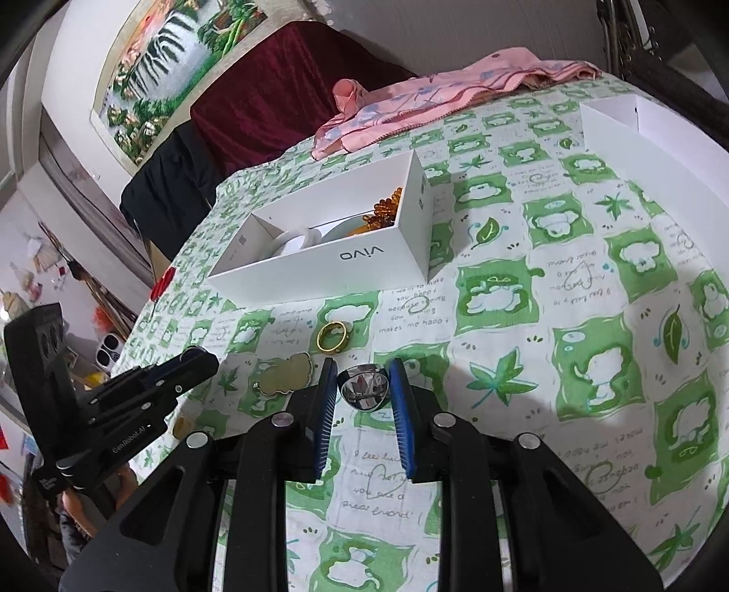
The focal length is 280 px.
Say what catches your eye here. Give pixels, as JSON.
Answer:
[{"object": "shiny silver ring", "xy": [363, 386]}]

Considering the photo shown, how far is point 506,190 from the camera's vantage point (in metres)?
0.174

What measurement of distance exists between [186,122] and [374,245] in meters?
1.030

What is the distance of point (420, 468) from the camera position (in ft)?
0.199

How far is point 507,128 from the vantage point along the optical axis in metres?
0.227

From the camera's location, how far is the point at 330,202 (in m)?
0.241

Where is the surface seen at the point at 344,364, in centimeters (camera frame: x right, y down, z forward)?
(-1.0, 3.7, 15.4)

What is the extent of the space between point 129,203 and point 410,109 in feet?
3.684

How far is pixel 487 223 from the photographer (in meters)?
0.164

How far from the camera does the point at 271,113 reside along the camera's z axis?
1.745 feet

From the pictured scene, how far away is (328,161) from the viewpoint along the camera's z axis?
38.9cm

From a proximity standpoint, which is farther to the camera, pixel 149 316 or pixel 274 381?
pixel 149 316

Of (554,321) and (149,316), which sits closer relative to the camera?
(554,321)

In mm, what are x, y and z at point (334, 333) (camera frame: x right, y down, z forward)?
(-17, 22, 174)

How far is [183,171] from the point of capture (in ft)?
2.523

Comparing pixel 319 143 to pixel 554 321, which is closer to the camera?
pixel 554 321

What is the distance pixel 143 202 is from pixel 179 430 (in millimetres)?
1057

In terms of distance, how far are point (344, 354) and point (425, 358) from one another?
0.050 metres
